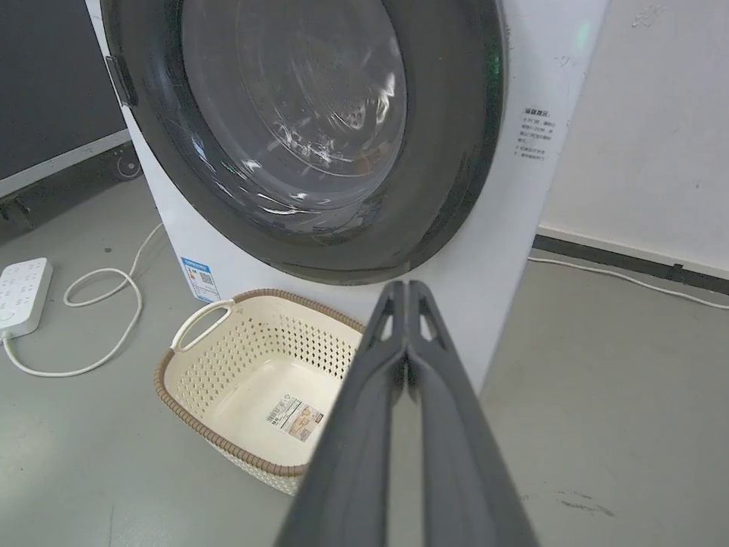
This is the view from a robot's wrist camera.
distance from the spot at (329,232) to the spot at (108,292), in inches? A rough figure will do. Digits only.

27

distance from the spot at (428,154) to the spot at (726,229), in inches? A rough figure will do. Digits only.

33

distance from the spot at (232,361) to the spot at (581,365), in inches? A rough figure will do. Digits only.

26

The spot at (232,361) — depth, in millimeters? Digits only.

671

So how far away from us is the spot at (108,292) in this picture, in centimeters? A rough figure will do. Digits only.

89

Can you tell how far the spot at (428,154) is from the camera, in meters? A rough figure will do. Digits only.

0.36

